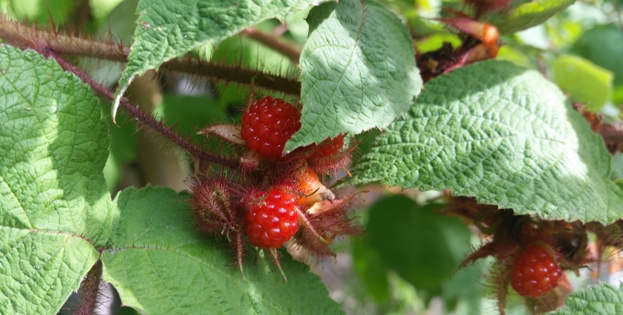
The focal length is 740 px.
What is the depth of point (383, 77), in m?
0.17
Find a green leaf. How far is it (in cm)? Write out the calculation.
Position in the image: (416, 240)
Edges: (370, 211), (457, 266)
Size in the image = sqrt((457 - 370)^2 + (266 - 211)^2) = 103 px
Actual size: about 4.3 cm
Depth = focal length * actual size / size in the image = 740 * 4.3 / 103 = 30.9 cm
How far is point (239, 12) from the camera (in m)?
0.15
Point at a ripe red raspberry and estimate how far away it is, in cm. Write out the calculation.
Position in the image: (269, 126)
Edges: (255, 150), (284, 101)
Size in the image = sqrt((284 - 255)^2 + (150 - 101)^2) = 57 px
Actual size: about 1.3 cm
Depth = focal length * actual size / size in the image = 740 * 1.3 / 57 = 16.9 cm
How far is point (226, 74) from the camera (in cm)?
19.5
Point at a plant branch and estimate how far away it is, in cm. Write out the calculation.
Position in the image: (147, 118)
Edges: (44, 55), (237, 165)
Size in the image = sqrt((237 - 44)^2 + (165 - 55)^2) = 222 px
Actual size: about 5.3 cm
Depth = focal length * actual size / size in the image = 740 * 5.3 / 222 = 17.7 cm
